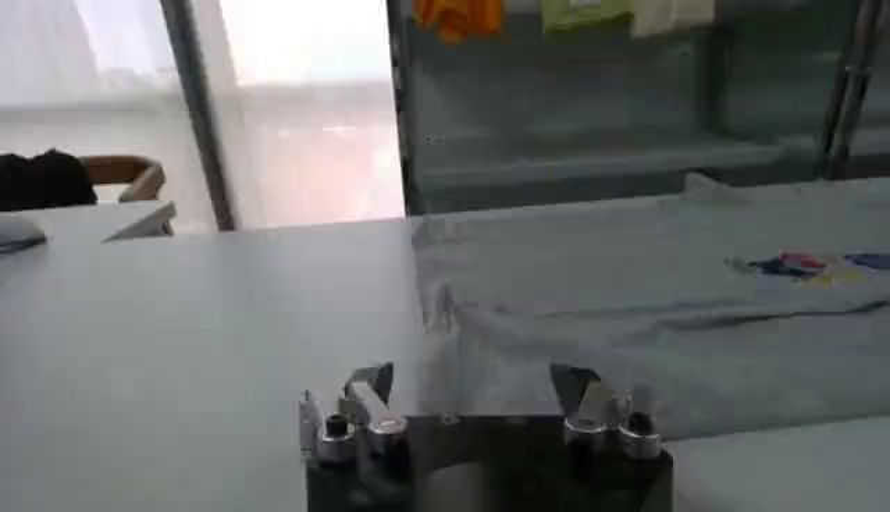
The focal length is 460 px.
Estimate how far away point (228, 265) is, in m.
0.45
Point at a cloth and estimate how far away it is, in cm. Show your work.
Location: (452, 21)
Opposite edges: (417, 21), (502, 21)
Apparent size = 502 − 417 = 85 px
Real size ≈ 17.6 cm
Distance from the camera = focal length × real size ÷ apparent size = 460 × 17.6 ÷ 85 = 95.2 cm
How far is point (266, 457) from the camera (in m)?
0.22
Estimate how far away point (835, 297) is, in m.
0.32
